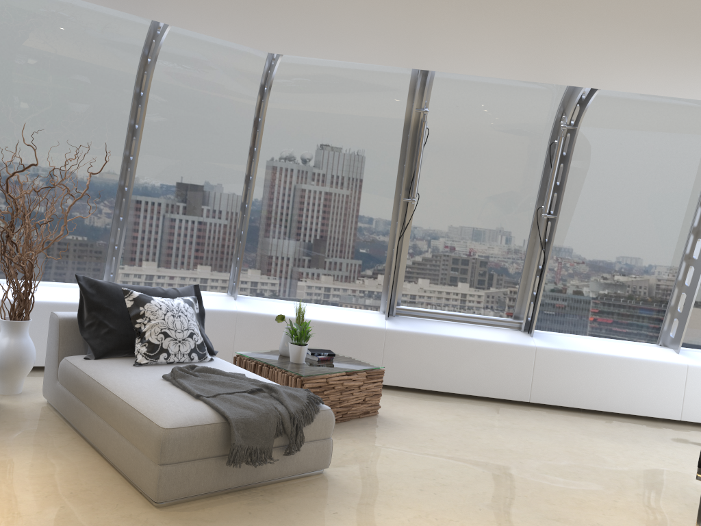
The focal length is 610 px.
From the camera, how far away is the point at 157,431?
3.09 m

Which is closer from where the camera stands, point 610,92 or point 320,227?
point 610,92

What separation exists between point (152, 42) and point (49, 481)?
372 cm

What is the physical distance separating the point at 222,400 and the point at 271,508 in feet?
2.18

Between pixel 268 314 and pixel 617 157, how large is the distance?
3860 mm

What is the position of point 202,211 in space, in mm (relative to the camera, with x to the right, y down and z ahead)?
(-1528, -526, 6260)

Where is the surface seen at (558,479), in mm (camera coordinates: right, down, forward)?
(1436, 1493, 4183)

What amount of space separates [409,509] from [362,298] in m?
3.44

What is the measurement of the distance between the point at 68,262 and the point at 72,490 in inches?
125

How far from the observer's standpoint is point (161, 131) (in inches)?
227

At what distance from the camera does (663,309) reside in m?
6.55

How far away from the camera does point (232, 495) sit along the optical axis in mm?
3336

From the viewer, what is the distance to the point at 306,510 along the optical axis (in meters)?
3.25

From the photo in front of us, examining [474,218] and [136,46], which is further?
[474,218]

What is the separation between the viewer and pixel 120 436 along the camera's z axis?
3.44 m

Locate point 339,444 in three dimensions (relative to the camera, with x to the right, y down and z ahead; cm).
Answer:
(-8, 131, 439)

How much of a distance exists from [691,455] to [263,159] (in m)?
4.79

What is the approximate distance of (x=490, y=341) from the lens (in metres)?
6.20

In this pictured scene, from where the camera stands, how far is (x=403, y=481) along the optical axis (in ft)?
12.6

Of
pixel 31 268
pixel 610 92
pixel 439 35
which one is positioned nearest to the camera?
pixel 439 35

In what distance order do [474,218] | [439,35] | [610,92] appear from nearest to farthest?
[439,35]
[610,92]
[474,218]

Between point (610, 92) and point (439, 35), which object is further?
point (610, 92)

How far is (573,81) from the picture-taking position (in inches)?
186
